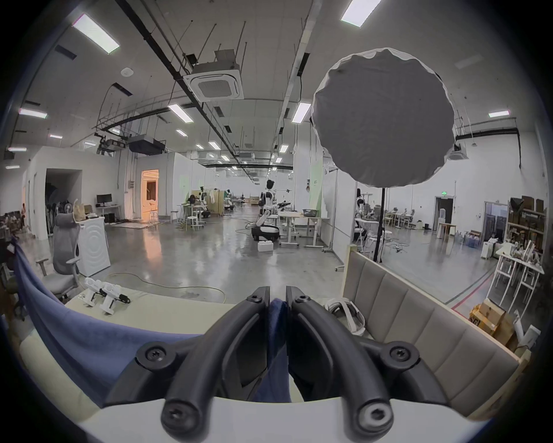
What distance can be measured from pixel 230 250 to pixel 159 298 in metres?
2.607

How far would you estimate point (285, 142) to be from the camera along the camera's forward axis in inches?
275.09

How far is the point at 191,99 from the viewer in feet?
9.941

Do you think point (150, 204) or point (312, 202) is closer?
point (312, 202)

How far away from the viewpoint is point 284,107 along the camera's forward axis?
461.4 centimetres

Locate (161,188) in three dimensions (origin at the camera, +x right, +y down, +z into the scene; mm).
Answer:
(-5040, -1462, 5945)

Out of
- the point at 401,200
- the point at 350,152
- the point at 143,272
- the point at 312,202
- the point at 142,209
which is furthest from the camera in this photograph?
the point at 401,200

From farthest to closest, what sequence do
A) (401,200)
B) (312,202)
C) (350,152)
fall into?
(401,200), (312,202), (350,152)

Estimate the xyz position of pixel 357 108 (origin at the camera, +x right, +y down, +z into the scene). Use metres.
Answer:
(0.410, -0.575, 0.635)

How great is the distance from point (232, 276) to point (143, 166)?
22.954ft

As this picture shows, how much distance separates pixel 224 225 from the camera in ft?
19.312

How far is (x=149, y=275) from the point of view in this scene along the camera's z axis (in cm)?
192.8

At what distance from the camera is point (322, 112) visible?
2.414 ft

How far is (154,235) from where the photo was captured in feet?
13.396

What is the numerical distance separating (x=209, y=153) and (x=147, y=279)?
266.56 inches

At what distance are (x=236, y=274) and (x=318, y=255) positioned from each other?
5.856 feet

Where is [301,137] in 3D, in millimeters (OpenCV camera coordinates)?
(989, -3291, 5813)

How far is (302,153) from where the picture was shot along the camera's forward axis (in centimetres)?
588.8

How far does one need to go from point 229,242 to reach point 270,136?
6.008 meters

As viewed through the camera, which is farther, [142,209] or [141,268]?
[142,209]

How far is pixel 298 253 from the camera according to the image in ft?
11.429

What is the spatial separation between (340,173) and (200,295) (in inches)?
126.53

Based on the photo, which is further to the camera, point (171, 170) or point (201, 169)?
point (201, 169)
